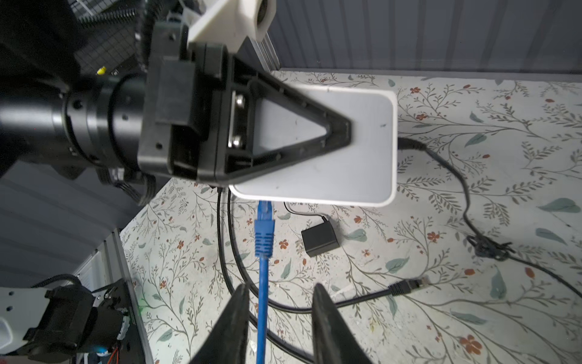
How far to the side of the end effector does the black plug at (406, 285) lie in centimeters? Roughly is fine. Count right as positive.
16
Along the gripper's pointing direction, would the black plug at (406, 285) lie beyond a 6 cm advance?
yes
